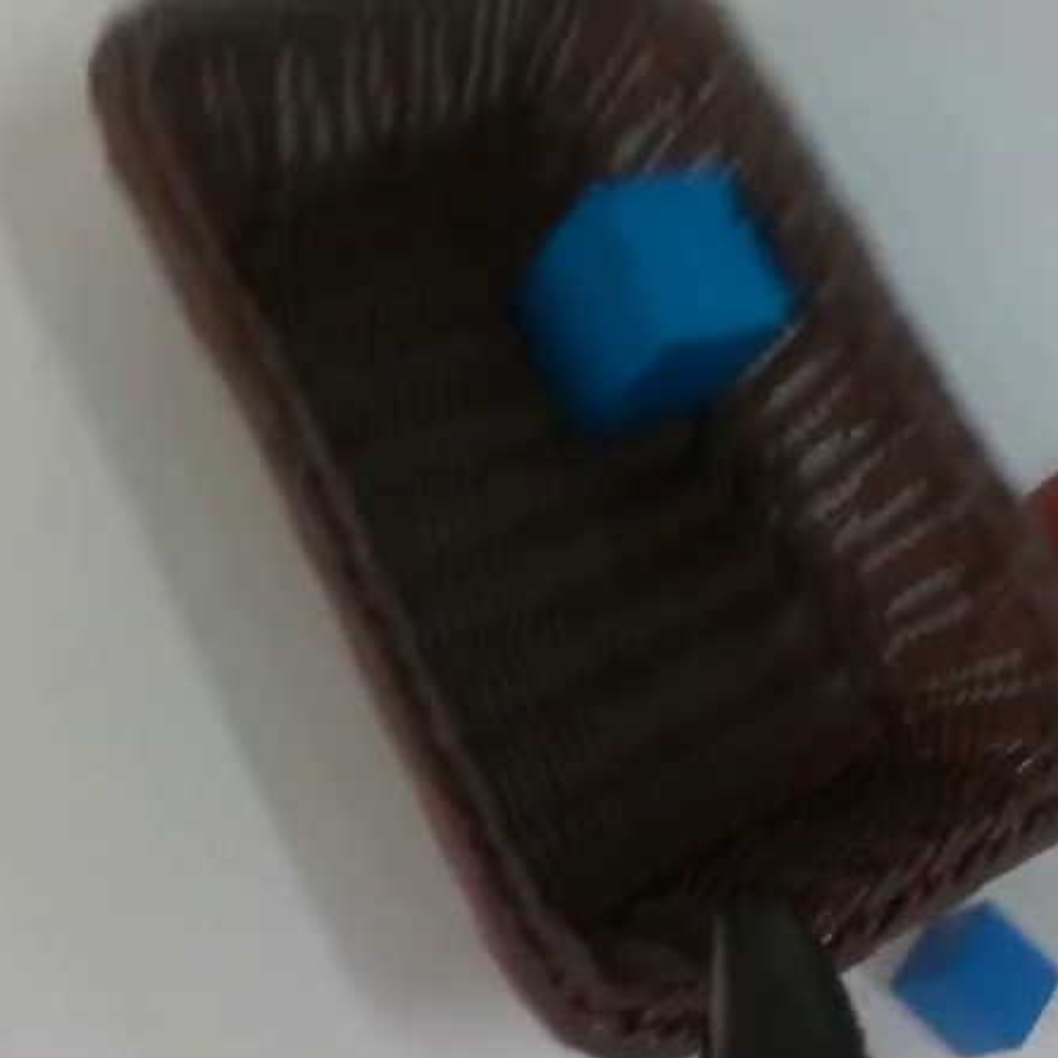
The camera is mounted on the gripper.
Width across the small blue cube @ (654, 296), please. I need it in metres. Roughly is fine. 0.07
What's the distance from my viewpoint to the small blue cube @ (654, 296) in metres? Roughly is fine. 0.40
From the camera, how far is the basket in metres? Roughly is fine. 0.44
